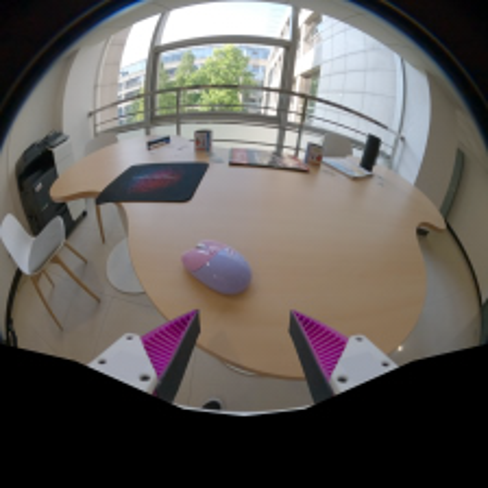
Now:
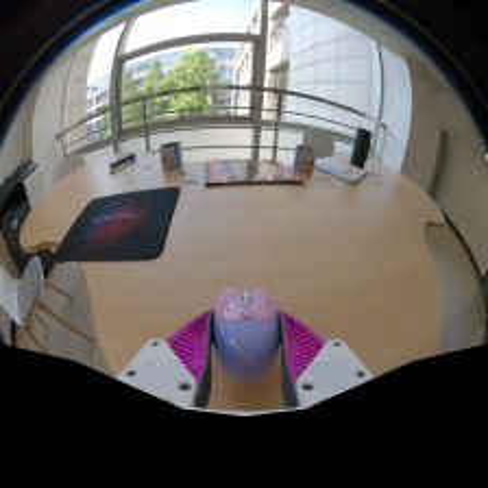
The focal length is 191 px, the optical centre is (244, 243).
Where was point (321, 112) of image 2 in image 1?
[346, 120]
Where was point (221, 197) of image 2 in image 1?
[240, 172]
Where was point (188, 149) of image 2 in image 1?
[217, 141]
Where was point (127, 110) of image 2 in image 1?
[160, 98]
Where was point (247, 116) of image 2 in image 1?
[274, 117]
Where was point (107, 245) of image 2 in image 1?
[147, 192]
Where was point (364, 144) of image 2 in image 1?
[373, 150]
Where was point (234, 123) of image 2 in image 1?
[261, 121]
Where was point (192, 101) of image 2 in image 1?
[223, 97]
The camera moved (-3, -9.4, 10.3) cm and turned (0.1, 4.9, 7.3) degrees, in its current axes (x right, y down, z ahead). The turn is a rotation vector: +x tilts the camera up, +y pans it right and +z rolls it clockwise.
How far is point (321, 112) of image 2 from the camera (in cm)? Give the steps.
In image 1: (346, 120)
Lens distortion: too large to triangulate
Depth by eye ≈ 153.8 cm
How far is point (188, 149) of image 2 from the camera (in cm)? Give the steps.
In image 1: (217, 141)
Lens distortion: too large to triangulate
Depth by eye ≈ 170.3 cm
